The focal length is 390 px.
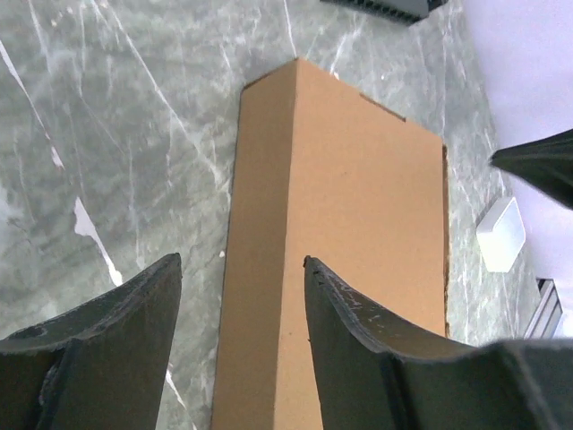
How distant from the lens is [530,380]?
0.110 feet

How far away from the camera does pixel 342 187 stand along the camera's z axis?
257 millimetres

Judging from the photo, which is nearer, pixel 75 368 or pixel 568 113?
pixel 75 368

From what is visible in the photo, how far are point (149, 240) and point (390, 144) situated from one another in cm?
18.9

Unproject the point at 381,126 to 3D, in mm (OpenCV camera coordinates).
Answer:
(70, -66, 294)

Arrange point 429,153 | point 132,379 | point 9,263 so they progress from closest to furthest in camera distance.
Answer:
point 132,379
point 9,263
point 429,153

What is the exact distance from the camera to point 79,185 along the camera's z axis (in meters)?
0.205

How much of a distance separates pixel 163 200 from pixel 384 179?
0.519 ft

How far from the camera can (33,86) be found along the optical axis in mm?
194

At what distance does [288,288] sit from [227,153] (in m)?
0.111

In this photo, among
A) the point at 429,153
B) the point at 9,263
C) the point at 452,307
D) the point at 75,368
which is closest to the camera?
the point at 75,368

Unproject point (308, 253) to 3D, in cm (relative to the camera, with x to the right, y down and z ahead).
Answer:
(1.2, 2.2, 23.0)

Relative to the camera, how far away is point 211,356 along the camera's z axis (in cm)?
25.0

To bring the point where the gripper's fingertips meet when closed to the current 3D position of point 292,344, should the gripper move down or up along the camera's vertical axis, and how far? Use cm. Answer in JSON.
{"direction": "down", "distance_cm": 5.4}

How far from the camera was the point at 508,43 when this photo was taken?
60.6 centimetres

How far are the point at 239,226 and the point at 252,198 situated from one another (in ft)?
0.072

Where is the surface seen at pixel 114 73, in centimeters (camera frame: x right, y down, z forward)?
(-10.3, -8.5, 22.4)

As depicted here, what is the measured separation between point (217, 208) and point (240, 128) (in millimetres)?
61

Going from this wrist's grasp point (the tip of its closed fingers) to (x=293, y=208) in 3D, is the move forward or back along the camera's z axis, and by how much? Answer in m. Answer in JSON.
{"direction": "forward", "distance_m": 0.076}

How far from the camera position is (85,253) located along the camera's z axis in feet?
0.669

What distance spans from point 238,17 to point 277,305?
0.218 meters

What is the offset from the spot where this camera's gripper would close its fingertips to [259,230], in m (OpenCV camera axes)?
(0.000, -0.009, 0.092)

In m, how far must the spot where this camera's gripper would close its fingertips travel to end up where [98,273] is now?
0.106

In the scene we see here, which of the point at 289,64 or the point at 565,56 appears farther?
the point at 565,56

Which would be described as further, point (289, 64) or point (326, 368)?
point (289, 64)

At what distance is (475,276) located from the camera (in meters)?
0.519

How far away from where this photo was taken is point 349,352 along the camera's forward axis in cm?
7.6
